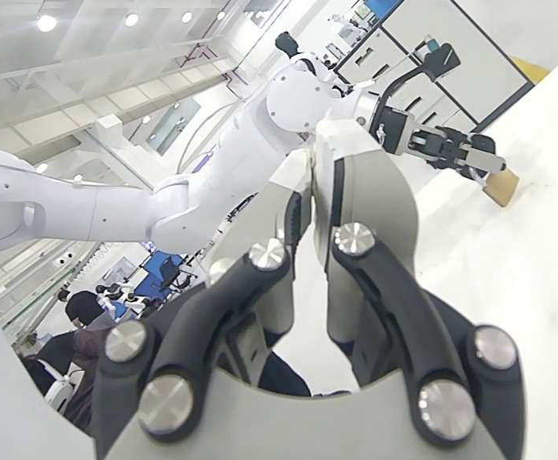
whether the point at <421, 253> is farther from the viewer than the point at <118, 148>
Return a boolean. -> False
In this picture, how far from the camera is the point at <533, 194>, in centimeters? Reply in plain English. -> Judging by eye, the point at <533, 194> is 39.9 centimetres from the camera.
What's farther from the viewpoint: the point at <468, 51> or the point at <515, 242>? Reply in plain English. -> Of the point at <468, 51> and the point at <515, 242>, the one with the larger depth is the point at <468, 51>.
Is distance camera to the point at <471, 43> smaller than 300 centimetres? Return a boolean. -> True
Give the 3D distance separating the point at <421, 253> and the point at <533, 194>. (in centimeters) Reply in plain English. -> The 3D distance between the point at <421, 253> and the point at <533, 194> comes to 16.6 centimetres.
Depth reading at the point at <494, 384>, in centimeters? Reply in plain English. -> The point at <494, 384> sits 6.8 centimetres from the camera.
